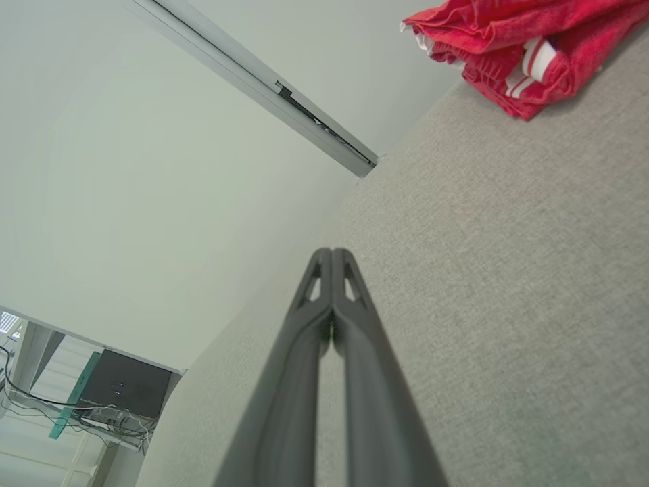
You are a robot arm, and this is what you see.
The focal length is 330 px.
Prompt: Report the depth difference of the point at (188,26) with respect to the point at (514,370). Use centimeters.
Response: 41.0

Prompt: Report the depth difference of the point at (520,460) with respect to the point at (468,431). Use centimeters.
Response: -2.3

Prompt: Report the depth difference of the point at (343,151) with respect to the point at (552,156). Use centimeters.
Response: 51.1

